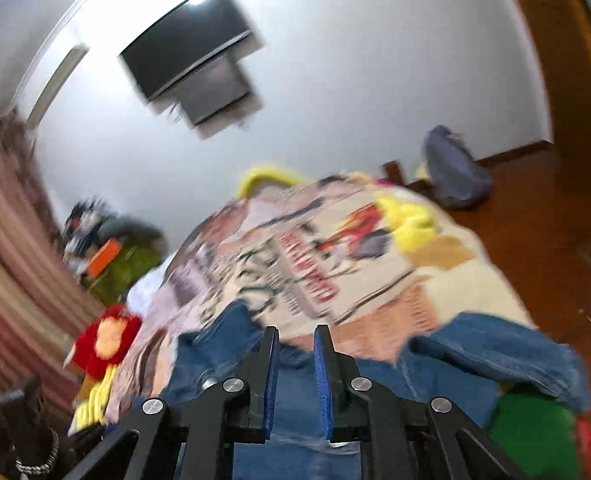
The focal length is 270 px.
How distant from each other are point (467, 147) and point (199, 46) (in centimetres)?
170.1

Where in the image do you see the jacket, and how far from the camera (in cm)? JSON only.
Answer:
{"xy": [292, 468], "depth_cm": 18.8}

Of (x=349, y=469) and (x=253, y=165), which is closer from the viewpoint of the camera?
(x=349, y=469)

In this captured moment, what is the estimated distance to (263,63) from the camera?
1224 millimetres

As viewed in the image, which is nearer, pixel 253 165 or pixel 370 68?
pixel 370 68

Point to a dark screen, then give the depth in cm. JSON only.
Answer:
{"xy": [193, 49], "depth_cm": 111.1}

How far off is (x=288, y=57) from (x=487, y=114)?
127.1 cm

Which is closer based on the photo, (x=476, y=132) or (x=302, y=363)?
(x=302, y=363)

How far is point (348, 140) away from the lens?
1.450 meters

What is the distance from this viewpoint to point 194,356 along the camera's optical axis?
39.2cm

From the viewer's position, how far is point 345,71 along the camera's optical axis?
4.034 ft

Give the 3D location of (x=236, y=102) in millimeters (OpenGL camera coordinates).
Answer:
(-328, 788, -1342)

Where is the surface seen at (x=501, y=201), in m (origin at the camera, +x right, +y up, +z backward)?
(1.119, 0.240, -1.124)

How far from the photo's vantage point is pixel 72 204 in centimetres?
168.8

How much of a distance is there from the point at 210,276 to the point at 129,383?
1.253ft

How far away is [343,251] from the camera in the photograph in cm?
50.2

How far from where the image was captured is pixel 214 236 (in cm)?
84.0

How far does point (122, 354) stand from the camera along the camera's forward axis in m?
0.642

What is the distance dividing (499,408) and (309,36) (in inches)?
62.83
